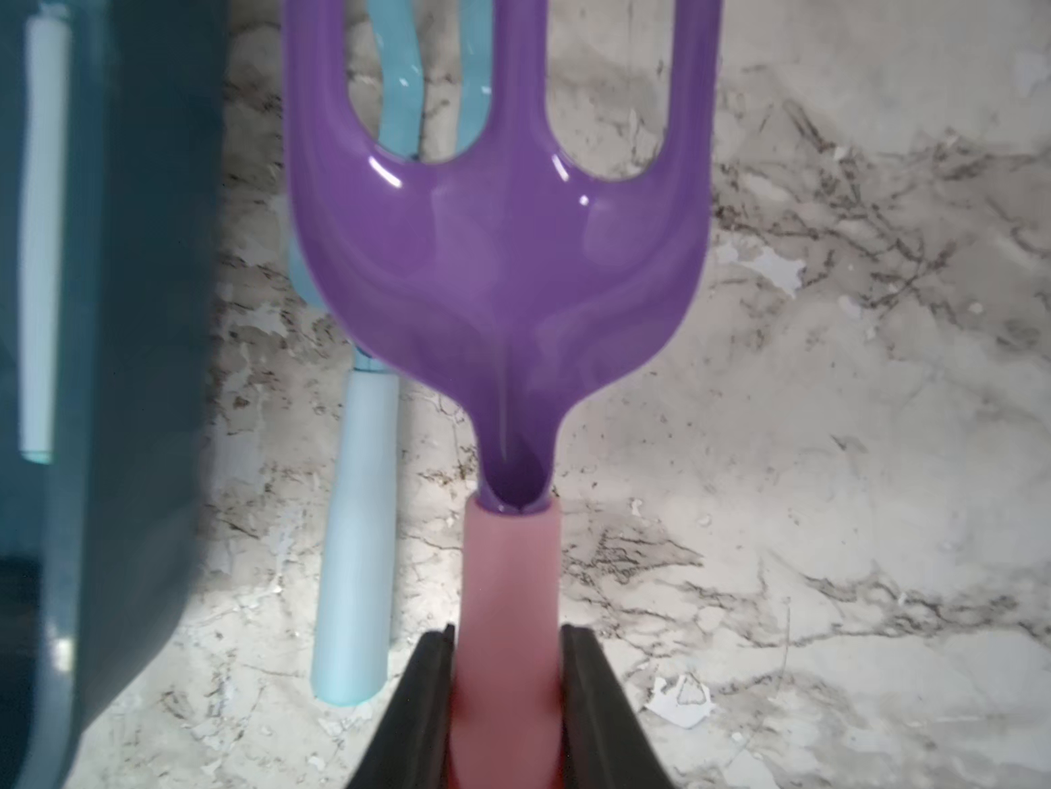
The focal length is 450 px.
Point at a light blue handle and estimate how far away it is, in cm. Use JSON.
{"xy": [353, 614], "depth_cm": 14.7}
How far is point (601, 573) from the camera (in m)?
0.170
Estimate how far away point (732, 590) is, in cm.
17.1
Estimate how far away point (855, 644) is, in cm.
17.4
